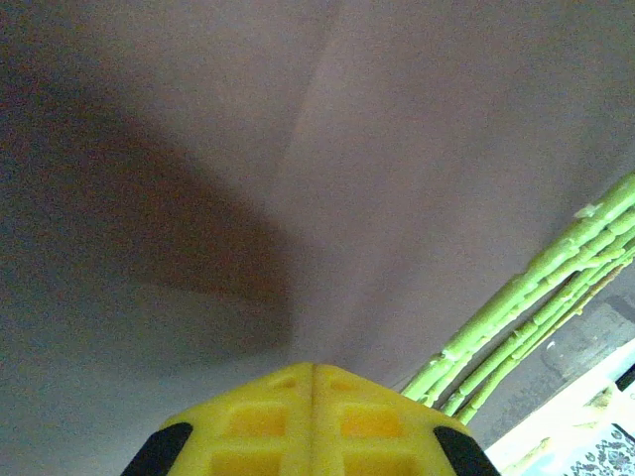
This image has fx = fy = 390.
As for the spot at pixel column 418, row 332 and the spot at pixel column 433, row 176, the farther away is the spot at pixel column 418, row 332.
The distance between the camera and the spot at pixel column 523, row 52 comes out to 3.2 in.
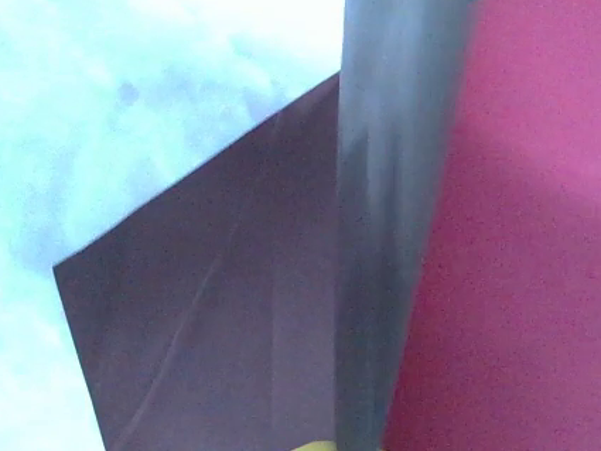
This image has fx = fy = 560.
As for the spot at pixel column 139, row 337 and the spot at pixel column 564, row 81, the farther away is the spot at pixel column 139, row 337.
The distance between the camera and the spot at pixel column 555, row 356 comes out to 5.8 in.
